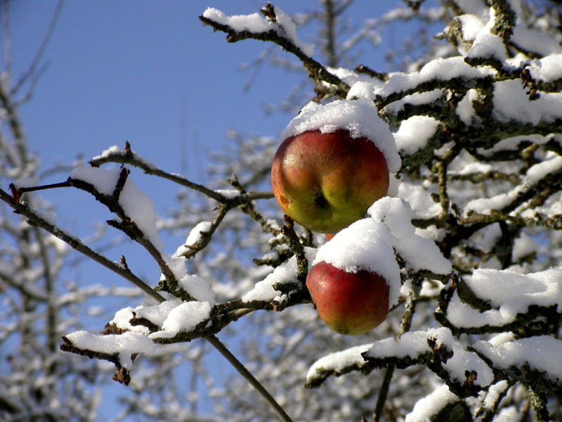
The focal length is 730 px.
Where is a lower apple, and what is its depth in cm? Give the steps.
Pixel: (348, 298)
Edge pixels: (306, 277), (386, 317)
Apparent span = √((386 − 306)² + (317 − 277)²) = 89 px
Physical span ≈ 5.1 cm
Distance from the camera = focal length × physical span / apparent span = 730 × 5.1 / 89 = 41.8 cm
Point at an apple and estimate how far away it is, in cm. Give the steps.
Pixel: (327, 178)
Edge pixels: (271, 182), (388, 174)
Apparent span = √((388 − 271)² + (182 − 174)²) = 117 px
Physical span ≈ 7.6 cm
Distance from the camera = focal length × physical span / apparent span = 730 × 7.6 / 117 = 47.4 cm
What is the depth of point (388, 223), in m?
0.440
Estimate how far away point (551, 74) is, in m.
0.567
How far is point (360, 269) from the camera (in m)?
0.413
